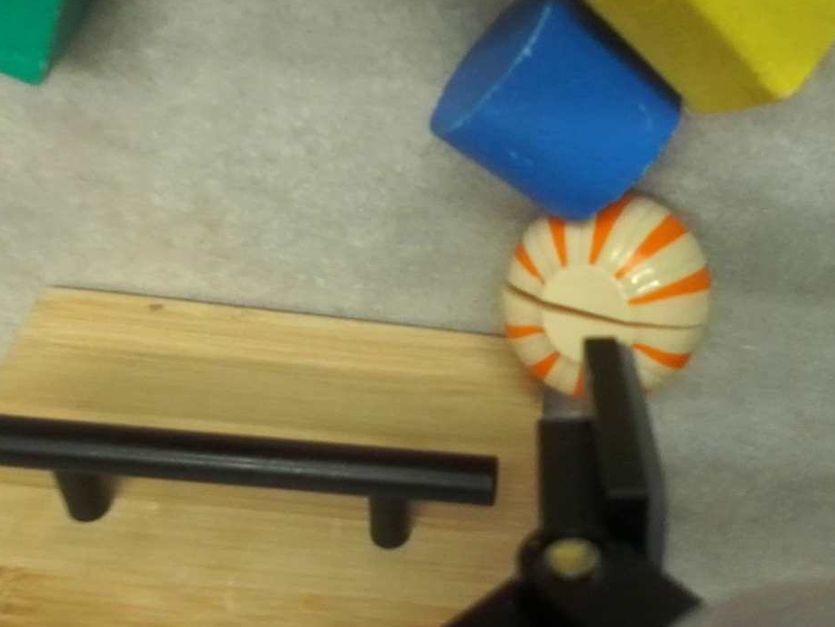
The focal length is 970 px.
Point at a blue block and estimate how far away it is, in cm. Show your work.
Pixel: (555, 102)
Edge pixels: (474, 44), (645, 169)
Span in the image = √((645 - 474)² + (169 - 44)²) = 212 px
Physical span ≈ 4.8 cm
Depth = focal length × physical span / span in the image = 970 × 4.8 / 212 = 22.0 cm
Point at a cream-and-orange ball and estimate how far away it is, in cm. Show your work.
Pixel: (631, 271)
Edge pixels: (506, 326), (709, 274)
Span in the image = √((709 - 506)² + (326 - 274)²) = 210 px
Physical span ≈ 5.3 cm
Depth = focal length × physical span / span in the image = 970 × 5.3 / 210 = 24.5 cm
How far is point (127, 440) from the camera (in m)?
0.224
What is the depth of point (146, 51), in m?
0.234
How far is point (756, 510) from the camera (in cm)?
38.6
